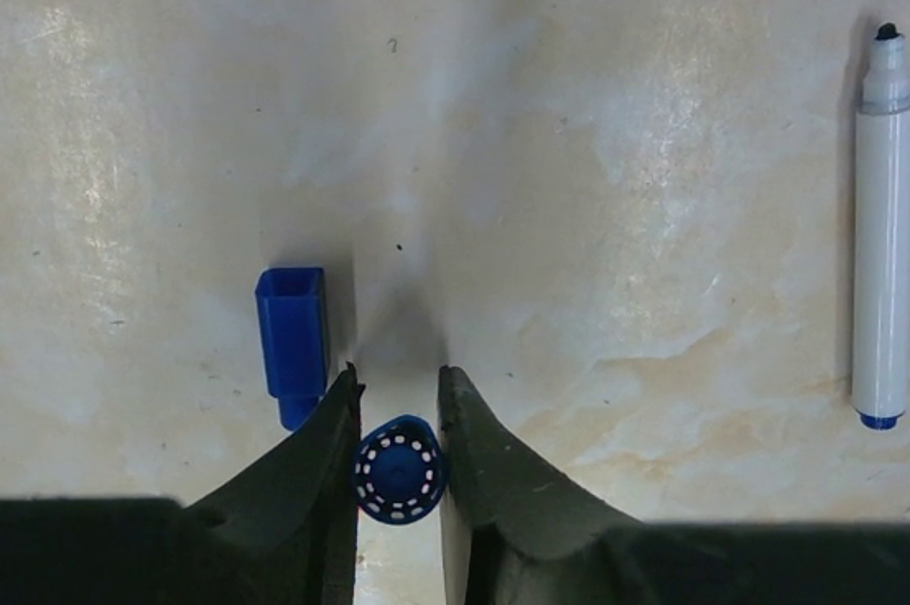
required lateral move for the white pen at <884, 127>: right
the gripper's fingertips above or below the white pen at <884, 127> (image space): below
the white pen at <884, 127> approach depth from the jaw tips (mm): 20
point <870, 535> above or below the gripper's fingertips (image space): below
